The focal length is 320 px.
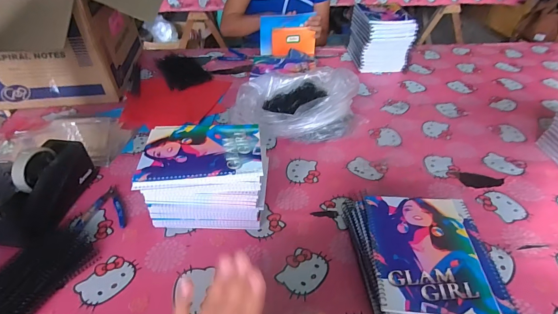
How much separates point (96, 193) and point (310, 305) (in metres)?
0.505

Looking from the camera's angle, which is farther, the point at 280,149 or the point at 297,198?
the point at 280,149

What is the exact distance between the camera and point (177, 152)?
0.551 meters

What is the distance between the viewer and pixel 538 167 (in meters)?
0.729

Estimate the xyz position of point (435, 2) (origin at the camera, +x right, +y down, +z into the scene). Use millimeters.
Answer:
(1125, -1108, 2319)

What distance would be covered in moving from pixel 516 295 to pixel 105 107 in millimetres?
1066

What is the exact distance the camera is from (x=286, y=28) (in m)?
1.185

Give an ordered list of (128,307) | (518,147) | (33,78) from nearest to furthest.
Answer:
(128,307)
(518,147)
(33,78)

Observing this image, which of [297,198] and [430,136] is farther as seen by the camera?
[430,136]

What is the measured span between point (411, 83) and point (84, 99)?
1.033m

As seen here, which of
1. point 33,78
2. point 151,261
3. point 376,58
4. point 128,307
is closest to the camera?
point 128,307

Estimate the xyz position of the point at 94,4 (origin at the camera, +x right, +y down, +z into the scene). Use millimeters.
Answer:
(-491, -405, 867)

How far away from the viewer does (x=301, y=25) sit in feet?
3.866

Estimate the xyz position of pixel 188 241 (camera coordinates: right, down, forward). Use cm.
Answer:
(-16.4, 15.3, 58.1)

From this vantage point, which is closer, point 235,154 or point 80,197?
point 235,154

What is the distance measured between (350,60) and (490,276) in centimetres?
97.4

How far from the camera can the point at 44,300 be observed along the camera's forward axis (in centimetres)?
49.0

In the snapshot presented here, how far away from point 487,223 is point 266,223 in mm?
423

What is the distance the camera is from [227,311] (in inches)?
11.77

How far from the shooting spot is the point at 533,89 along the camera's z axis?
105.3 cm

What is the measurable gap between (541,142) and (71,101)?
4.229 ft

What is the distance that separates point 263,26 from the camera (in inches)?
46.32

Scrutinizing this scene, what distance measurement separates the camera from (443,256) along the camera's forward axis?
0.456 m
